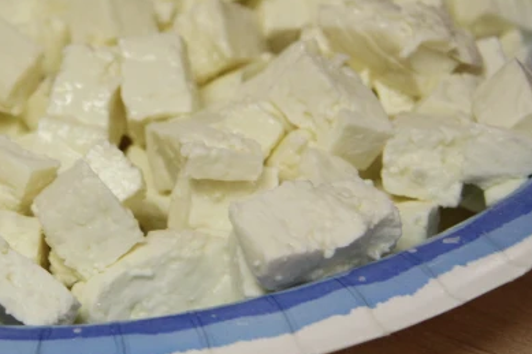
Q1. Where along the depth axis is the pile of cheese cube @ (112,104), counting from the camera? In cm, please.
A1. 34.4 cm

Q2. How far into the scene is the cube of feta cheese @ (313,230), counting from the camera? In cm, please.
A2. 29.4 cm

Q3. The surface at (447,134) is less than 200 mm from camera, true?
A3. no

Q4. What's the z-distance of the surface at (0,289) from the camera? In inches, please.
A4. 11.6 in

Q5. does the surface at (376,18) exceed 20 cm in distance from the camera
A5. yes

